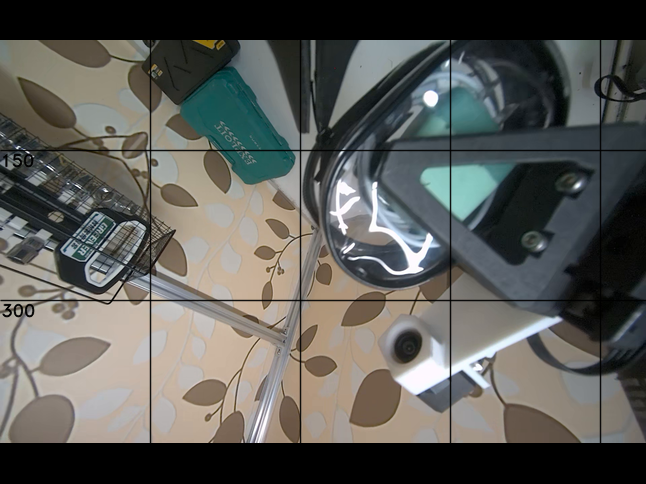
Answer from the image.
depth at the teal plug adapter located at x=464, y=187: 9.6cm
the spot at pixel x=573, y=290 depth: 9.6cm
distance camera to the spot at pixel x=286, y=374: 71.7cm
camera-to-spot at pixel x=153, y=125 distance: 53.4cm
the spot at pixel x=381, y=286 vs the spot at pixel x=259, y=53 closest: the spot at pixel x=381, y=286
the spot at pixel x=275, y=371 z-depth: 71.3cm
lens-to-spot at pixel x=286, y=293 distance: 79.8cm
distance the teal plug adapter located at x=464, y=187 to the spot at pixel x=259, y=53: 49.8cm
